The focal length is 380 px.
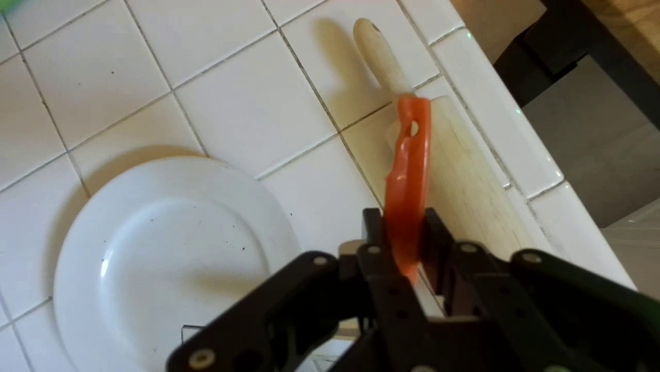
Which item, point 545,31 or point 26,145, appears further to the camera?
point 545,31

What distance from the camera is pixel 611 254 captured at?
1.007 feet

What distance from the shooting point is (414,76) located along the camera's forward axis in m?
0.330

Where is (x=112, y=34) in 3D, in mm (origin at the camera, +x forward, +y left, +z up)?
(359, 209, 146)

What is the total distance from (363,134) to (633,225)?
96.7 centimetres

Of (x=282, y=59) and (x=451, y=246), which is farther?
(x=282, y=59)

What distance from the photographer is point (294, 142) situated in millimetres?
333

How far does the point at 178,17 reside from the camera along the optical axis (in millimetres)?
354

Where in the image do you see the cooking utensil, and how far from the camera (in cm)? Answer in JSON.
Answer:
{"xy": [407, 191], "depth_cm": 15.9}

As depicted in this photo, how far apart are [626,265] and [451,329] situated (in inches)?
34.45

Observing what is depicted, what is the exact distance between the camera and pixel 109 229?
1.055ft

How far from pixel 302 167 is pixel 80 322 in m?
0.225

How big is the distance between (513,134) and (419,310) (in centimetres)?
27.3

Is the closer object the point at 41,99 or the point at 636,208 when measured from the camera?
the point at 41,99

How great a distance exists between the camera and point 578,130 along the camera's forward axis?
1.197m

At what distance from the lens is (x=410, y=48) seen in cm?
33.2

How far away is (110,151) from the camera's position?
347 mm

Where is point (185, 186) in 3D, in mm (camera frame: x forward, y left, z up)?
(319, 124, 2)
